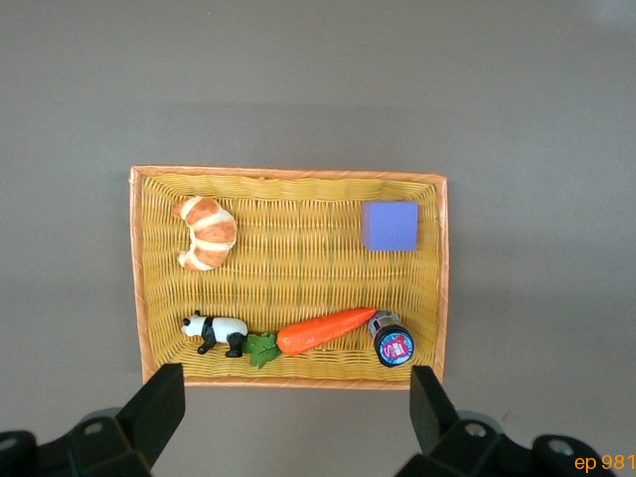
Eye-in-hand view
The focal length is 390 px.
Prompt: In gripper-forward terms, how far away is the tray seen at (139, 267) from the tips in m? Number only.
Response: 0.321

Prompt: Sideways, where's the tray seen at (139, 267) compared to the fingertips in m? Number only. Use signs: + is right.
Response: -0.220

